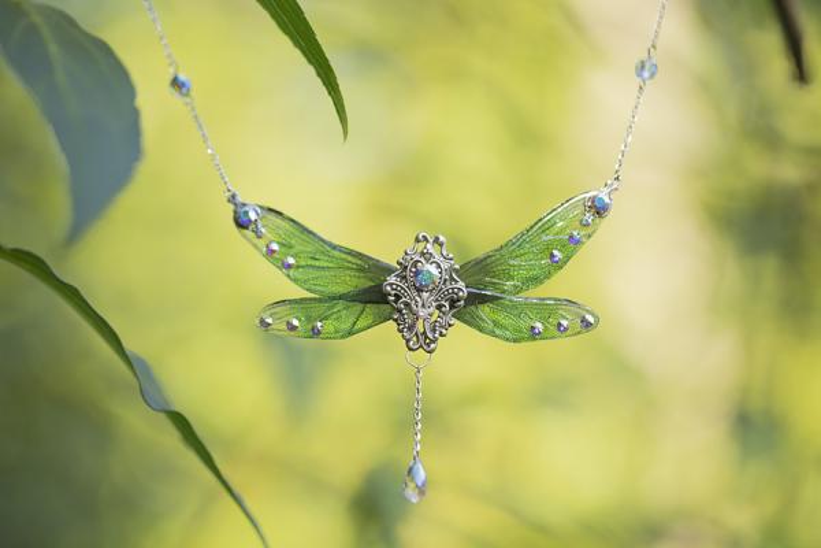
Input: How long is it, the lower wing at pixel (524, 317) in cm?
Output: 3.2 centimetres.
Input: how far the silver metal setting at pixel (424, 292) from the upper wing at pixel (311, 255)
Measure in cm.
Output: 2.8 centimetres.
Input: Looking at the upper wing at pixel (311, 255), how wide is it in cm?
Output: 1.2 centimetres.
